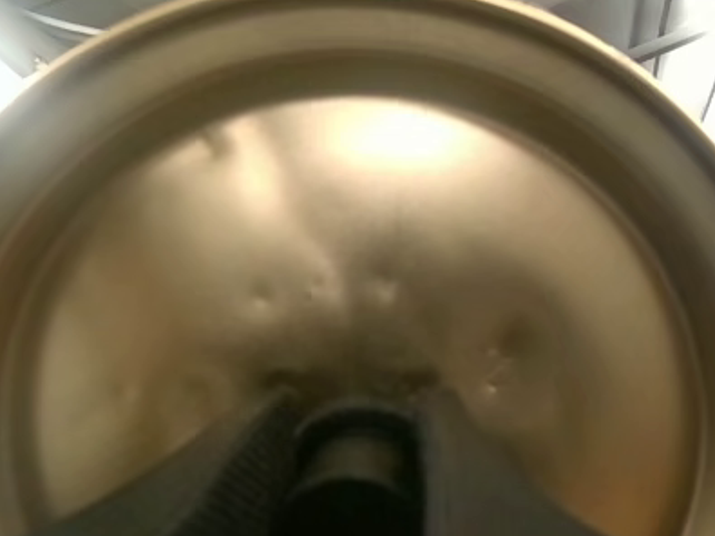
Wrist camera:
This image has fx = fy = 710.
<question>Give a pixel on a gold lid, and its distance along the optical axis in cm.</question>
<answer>(391, 243), 13.1 cm</answer>
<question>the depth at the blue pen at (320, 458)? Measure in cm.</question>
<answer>This image doesn't seem to have a blue pen in it.</answer>
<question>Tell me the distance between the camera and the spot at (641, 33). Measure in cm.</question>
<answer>The spot at (641, 33) has a depth from the camera of 192.5 cm.</answer>
